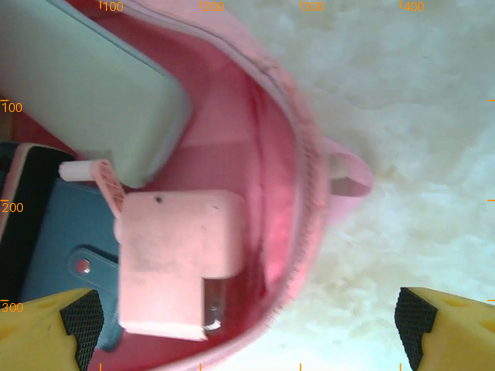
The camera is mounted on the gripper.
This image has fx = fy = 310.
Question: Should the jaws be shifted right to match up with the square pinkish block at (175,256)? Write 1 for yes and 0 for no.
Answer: 0

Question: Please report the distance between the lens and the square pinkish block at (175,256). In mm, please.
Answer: About 159 mm

